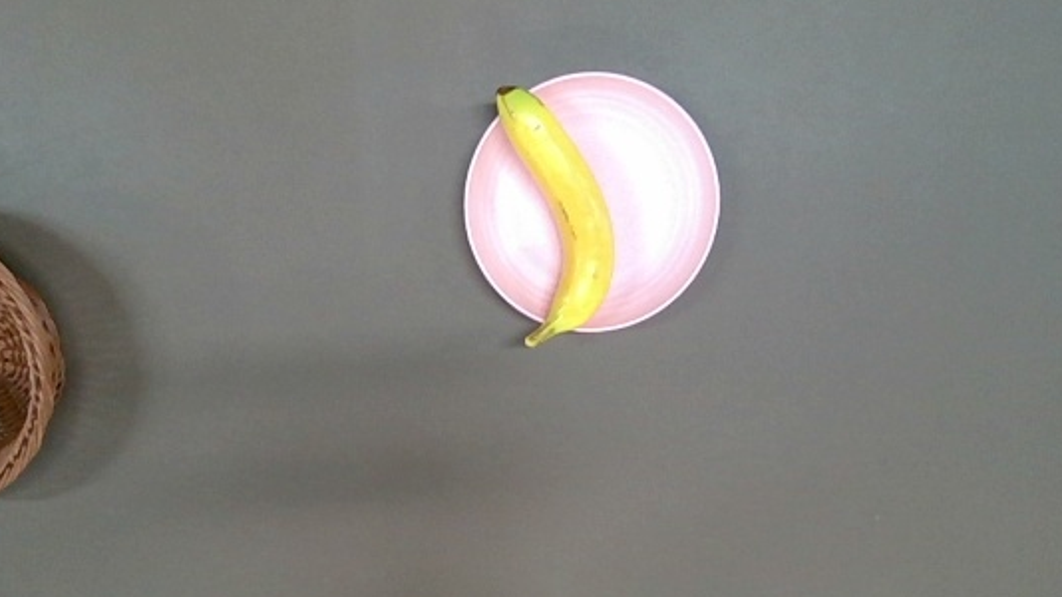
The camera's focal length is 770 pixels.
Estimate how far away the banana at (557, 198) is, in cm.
56.8
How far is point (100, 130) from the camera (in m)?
0.616
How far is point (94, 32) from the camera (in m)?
0.602
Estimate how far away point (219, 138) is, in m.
0.616
